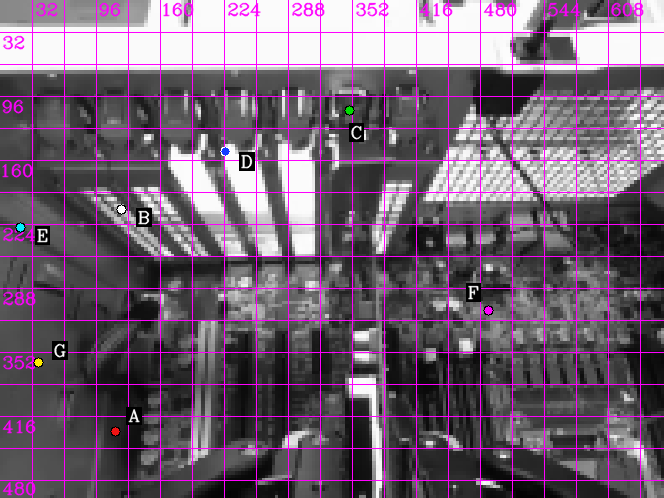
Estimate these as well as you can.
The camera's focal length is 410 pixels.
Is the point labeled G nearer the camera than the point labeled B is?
Yep.
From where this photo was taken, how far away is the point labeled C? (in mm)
150 millimeters.
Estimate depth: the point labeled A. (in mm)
201 millimeters.
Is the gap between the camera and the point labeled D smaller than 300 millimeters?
Yep.
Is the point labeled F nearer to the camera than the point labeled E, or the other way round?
The point labeled E.
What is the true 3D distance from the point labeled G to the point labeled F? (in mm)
225 millimeters.
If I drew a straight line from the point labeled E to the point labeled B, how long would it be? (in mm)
41 millimeters.
